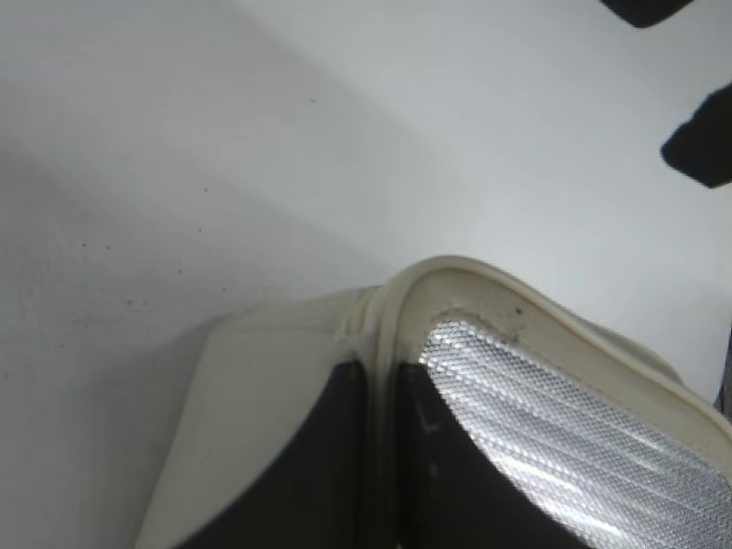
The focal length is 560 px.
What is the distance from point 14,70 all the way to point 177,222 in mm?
93

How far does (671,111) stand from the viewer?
1.334ft

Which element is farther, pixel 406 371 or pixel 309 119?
pixel 309 119

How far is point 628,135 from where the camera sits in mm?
384

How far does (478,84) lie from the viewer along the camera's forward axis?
1.124 feet

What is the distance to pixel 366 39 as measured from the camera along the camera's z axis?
12.49 inches

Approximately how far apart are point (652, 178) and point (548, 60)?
108 mm

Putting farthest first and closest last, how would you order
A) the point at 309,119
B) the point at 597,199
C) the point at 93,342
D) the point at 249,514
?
the point at 597,199 > the point at 309,119 > the point at 93,342 > the point at 249,514

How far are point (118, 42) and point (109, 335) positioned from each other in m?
0.14

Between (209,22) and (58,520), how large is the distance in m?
0.23

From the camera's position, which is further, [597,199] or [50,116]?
[597,199]

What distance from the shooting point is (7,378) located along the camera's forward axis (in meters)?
0.22

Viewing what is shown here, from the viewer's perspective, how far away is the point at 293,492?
0.244 ft

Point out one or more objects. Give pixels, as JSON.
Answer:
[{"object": "bag", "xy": [262, 355]}]

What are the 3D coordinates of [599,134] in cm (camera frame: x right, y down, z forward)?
(15.4, -8.0, 37.4)

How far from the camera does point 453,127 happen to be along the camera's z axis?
32.9 cm

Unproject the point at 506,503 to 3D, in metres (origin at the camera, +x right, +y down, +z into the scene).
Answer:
(0.018, 0.031, 0.072)

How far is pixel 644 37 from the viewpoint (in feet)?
1.35
